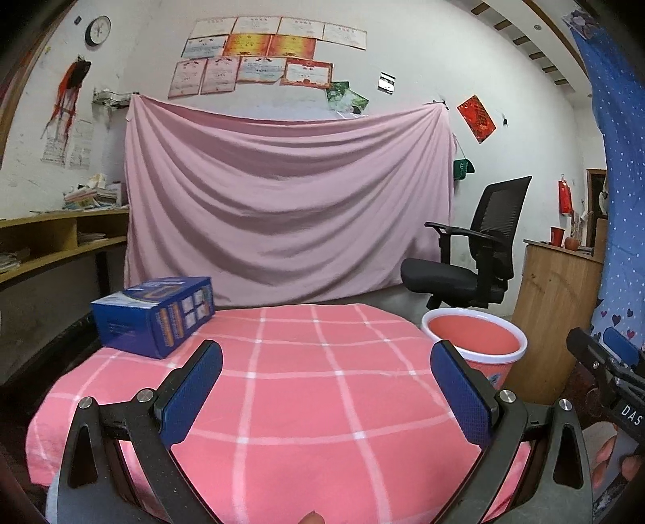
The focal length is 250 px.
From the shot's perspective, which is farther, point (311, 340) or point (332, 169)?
point (332, 169)

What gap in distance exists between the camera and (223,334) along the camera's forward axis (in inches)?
14.17

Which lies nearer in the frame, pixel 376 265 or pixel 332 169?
pixel 332 169

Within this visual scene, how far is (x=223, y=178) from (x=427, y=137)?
3.785 ft

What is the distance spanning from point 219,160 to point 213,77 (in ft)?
1.766

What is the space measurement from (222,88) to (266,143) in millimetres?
465

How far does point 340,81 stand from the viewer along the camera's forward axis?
3.543ft

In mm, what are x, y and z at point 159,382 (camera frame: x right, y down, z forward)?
(-189, 126, 215)

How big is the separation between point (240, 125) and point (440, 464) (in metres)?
1.315

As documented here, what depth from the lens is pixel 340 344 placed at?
1.234ft

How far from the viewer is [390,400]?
23.4 centimetres

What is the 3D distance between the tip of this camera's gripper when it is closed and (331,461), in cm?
12.1

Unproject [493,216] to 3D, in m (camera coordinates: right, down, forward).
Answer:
(0.789, -0.259, 0.933)

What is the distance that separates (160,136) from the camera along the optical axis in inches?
34.83

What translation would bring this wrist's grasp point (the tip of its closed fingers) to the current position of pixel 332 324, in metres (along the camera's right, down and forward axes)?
(0.017, 0.064, 0.331)

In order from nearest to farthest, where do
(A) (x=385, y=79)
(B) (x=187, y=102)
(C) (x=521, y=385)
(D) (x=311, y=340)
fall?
1. (D) (x=311, y=340)
2. (C) (x=521, y=385)
3. (B) (x=187, y=102)
4. (A) (x=385, y=79)

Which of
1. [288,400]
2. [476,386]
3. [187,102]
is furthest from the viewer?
[187,102]

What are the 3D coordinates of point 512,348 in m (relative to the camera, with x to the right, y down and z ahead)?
(0.443, 0.179, 0.438)

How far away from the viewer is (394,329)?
450 mm

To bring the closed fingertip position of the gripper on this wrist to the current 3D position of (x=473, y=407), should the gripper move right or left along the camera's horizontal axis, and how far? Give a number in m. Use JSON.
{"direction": "right", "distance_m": 0.051}

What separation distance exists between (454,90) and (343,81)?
0.850m

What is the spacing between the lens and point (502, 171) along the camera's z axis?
1.413 m

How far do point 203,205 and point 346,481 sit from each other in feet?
3.836

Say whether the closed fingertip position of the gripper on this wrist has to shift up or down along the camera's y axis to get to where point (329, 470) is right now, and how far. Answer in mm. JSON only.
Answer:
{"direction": "down", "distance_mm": 120}

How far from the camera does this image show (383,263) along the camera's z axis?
1.310 metres

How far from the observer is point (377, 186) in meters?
1.224
